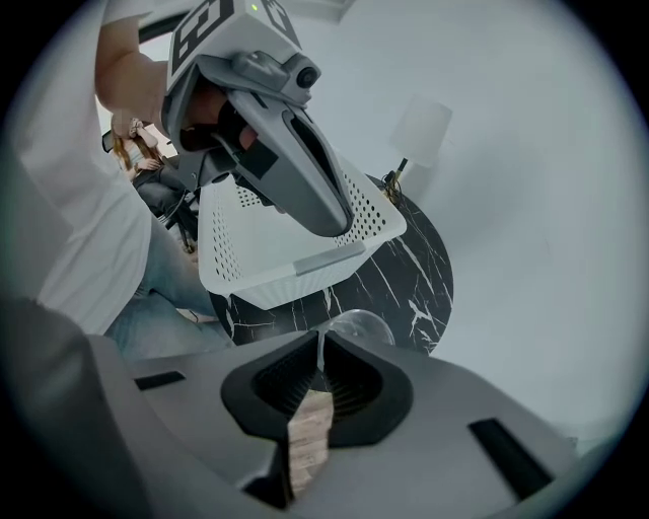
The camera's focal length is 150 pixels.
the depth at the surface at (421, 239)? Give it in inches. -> 19.5 in
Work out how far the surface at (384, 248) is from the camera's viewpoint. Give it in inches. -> 17.6 in
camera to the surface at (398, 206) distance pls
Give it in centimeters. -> 54.1 cm
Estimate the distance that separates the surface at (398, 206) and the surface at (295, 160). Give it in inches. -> 22.7 in
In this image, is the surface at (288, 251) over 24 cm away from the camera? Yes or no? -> yes
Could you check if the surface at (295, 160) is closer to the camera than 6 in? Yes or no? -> yes
